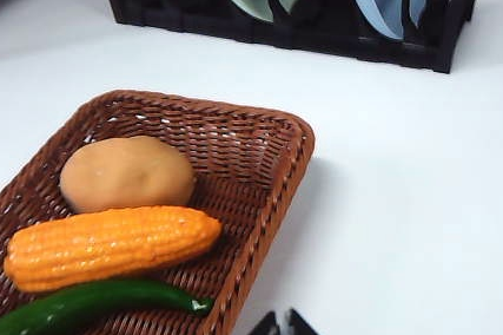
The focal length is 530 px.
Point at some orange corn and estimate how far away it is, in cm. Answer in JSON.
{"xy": [112, 245], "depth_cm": 34.1}
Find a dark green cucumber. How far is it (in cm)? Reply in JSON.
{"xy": [51, 323], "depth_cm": 32.2}
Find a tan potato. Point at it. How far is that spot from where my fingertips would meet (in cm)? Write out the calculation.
Where the fingertips would meet: pixel (282, 325), depth ~ 13.4 cm
Tan potato: pixel (126, 172), depth ~ 35.9 cm
Ahead = object depth - fingertip depth = 35.9 - 13.4 = 22.5 cm
Right of the fingertips ~ -10.5 cm
Down from the fingertips ~ -6.0 cm
Total distance = sqrt(ahead**2 + right**2 + down**2) = sqrt(22.5**2 + (-10.5)**2 + (-6.0)**2) = 25.5 cm
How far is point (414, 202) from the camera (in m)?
0.424
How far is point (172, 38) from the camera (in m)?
0.627
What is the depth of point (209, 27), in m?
0.615
